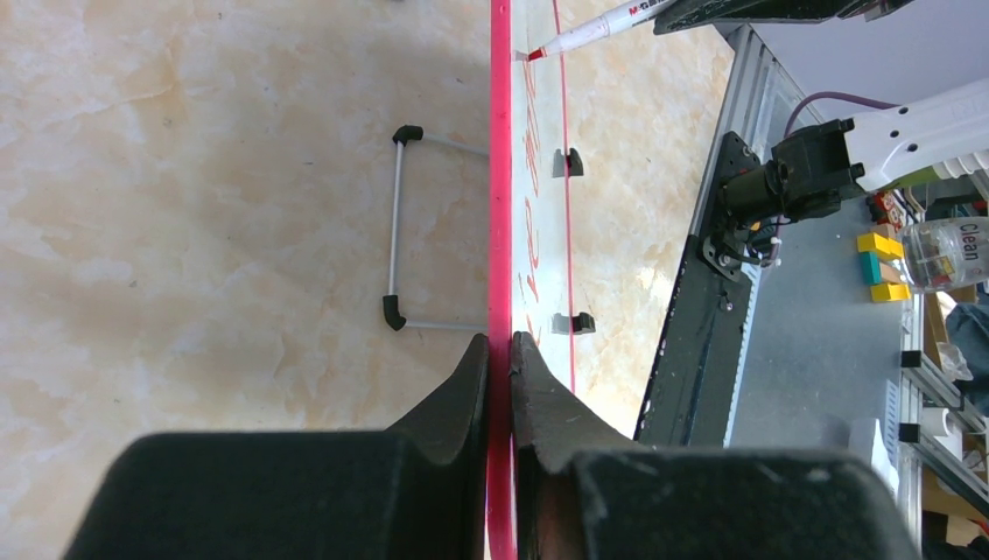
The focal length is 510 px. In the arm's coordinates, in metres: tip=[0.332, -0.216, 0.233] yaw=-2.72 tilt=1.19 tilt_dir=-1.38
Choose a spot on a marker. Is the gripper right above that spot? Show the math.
Marker: pixel (575, 37)
Where the gripper would land: (336, 383)
Gap right in the image ≈ 0.042 m
Gap up in the image ≈ 0.135 m
Image right, in the arm's axes = (cos(yaw), sin(yaw)) = (cos(-2.72), sin(-2.72)) = (-0.912, -0.409)
Image up, in the arm's axes = (-sin(yaw), cos(yaw)) = (0.409, -0.912)
Move = gap right × image right + gap up × image up = 0.042 × (-0.912, -0.409) + 0.135 × (0.409, -0.912) = (0.017, -0.140) m
New position = tip + move = (0.332, -0.216) + (0.017, -0.140) = (0.349, -0.356) m
Length of the move = √(0.017² + (-0.140)²) = 0.141 m
Lined up (within 0.02 m)? 0.141 ≥ 0.02, so no
